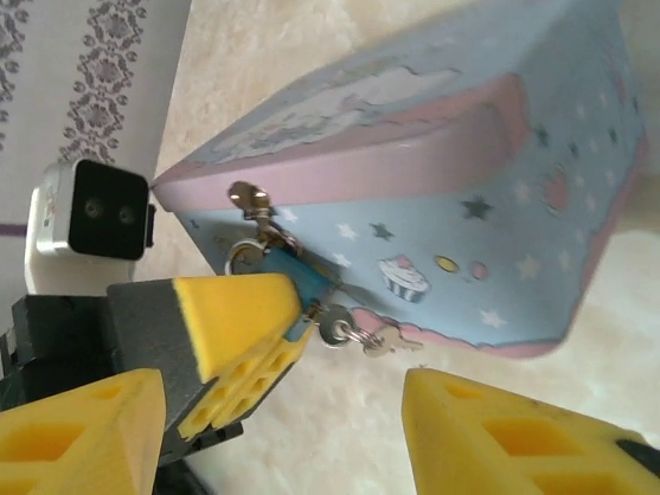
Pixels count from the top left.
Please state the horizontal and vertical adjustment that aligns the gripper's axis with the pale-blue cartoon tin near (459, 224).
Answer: 4.2 centimeters to the right, 2.2 centimeters up
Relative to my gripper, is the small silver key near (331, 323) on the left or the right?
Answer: right
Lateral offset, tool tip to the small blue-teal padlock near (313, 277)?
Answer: 1.0 centimeters to the right
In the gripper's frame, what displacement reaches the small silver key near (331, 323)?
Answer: 1.6 centimeters to the right, 2.5 centimeters down, 5.2 centimeters forward
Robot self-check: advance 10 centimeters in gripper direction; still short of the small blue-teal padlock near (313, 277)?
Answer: no
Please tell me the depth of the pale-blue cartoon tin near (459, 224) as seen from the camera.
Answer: 11.2 centimeters
